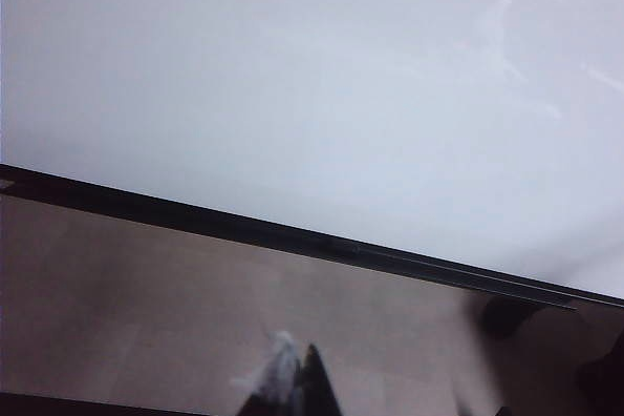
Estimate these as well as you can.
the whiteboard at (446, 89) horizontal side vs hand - Right
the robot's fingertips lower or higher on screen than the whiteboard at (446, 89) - Lower
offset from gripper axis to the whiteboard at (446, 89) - Right 3.9 in / down 2.7 in
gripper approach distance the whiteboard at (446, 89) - 14.2 in
